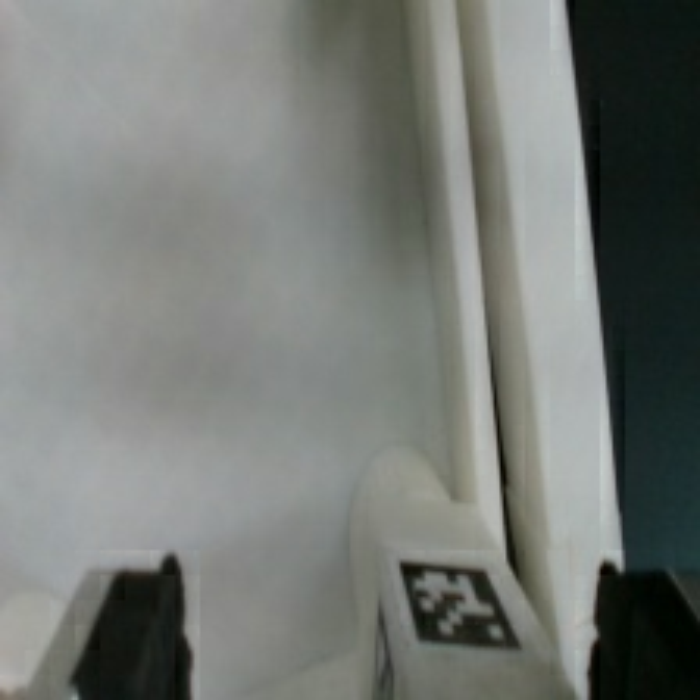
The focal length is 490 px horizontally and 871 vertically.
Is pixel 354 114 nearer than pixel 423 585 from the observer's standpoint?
No

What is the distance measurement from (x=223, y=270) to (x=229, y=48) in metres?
0.036

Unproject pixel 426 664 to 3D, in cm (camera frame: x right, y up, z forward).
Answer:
(1.3, -3.3, 9.2)

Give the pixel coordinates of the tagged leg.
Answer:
(457,601)

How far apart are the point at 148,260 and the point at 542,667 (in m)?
0.120

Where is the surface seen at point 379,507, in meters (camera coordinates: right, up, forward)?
(0.008, -0.030, 0.160)

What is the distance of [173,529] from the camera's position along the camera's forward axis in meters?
0.155

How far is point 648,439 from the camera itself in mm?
169

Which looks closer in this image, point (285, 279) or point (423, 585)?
point (423, 585)

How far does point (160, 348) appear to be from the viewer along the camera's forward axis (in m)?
0.149

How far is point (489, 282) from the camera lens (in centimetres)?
13.7

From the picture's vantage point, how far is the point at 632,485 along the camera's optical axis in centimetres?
17.0

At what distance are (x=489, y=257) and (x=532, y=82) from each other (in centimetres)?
2.7

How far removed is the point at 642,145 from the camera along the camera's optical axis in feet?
0.519

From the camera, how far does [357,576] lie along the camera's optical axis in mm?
162

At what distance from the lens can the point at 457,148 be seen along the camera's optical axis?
0.132 m
